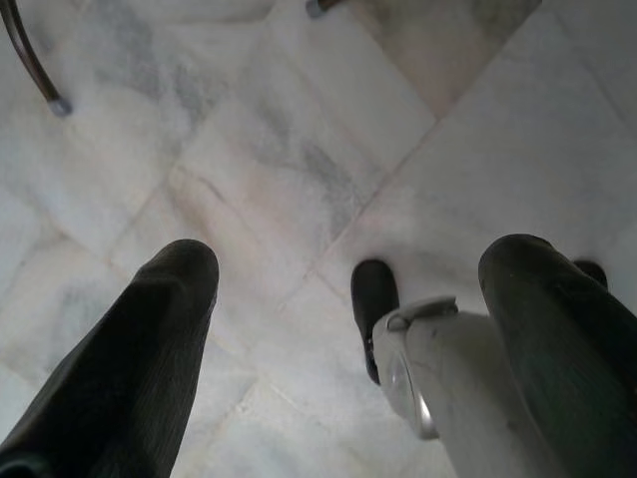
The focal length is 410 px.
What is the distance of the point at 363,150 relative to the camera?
60.6 cm

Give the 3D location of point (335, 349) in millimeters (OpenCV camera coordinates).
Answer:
(27, 171, 622)

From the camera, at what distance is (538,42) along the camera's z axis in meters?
0.586

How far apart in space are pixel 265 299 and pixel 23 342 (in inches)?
16.12

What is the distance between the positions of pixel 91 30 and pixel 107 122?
0.470 feet

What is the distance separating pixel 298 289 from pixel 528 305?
0.552m

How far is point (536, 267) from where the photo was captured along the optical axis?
0.084 metres

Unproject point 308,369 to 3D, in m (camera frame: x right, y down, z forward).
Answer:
(-0.016, 0.203, 0.627)

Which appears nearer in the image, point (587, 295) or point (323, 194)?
point (587, 295)

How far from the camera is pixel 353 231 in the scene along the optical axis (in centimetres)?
61.2

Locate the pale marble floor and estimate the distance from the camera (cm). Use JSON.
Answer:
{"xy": [249, 160], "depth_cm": 62.0}

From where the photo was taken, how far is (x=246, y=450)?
2.107 ft

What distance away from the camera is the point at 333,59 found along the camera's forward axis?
0.603 metres

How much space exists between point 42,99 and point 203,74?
26.1cm

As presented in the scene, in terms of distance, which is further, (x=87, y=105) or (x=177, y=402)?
(x=87, y=105)

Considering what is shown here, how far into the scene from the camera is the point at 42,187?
644mm

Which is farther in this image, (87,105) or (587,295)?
(87,105)

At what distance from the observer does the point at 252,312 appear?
0.629 m
